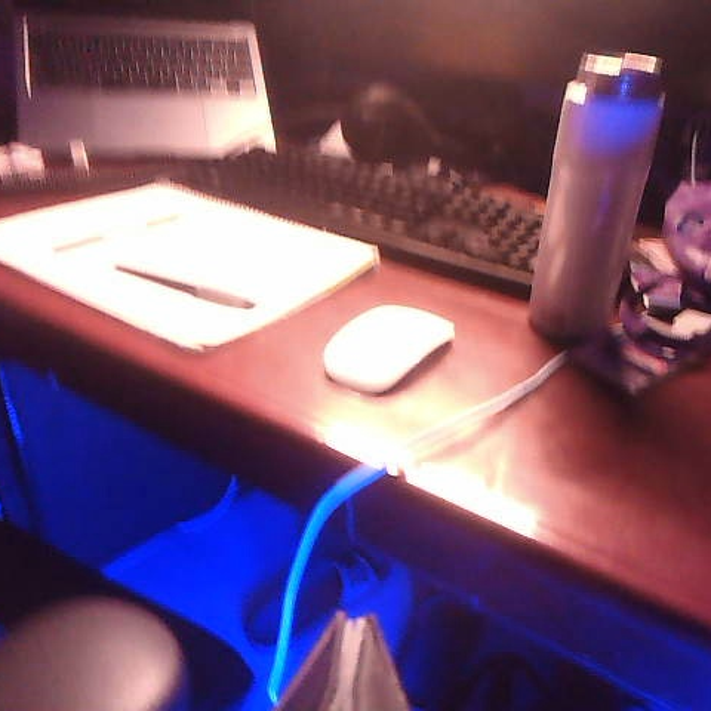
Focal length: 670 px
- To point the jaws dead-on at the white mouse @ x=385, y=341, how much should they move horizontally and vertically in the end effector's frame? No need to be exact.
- Left by 2 cm, down by 14 cm.
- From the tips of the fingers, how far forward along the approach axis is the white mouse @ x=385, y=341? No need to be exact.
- Around 36 cm.
